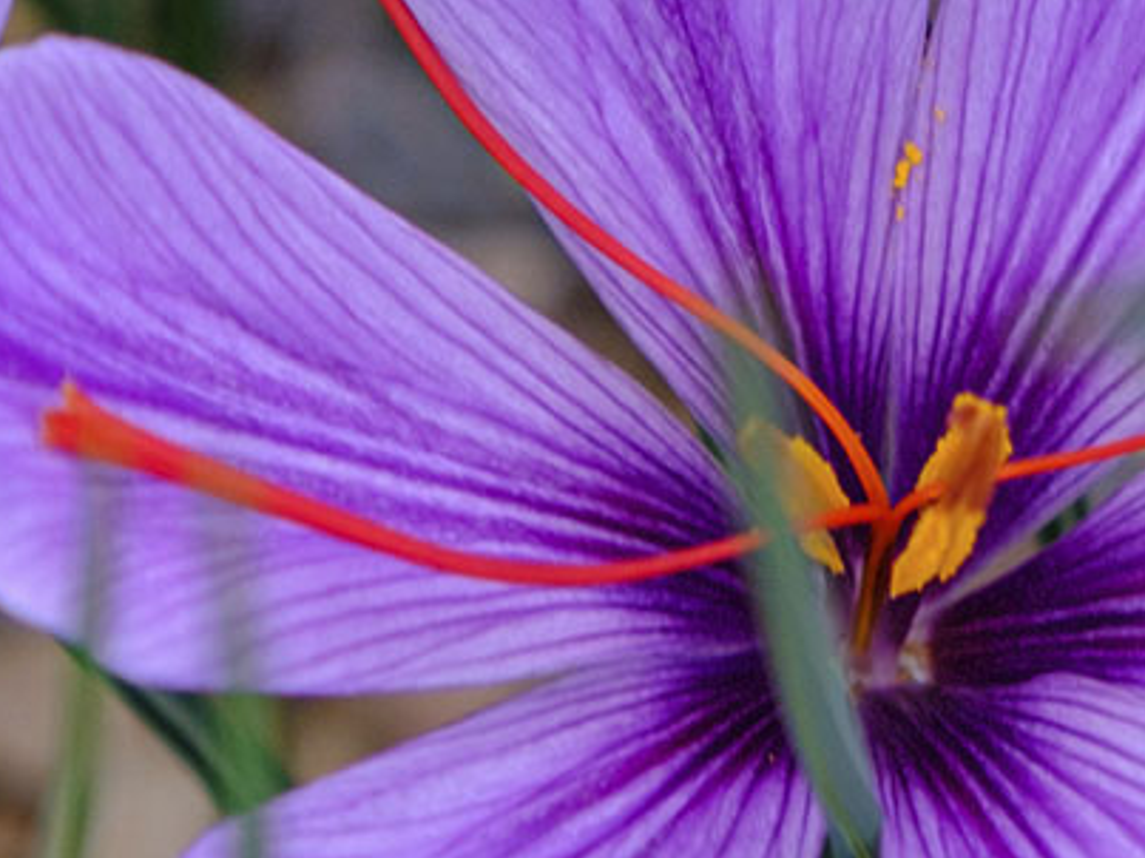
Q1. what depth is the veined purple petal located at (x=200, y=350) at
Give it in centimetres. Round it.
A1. Around 15 centimetres

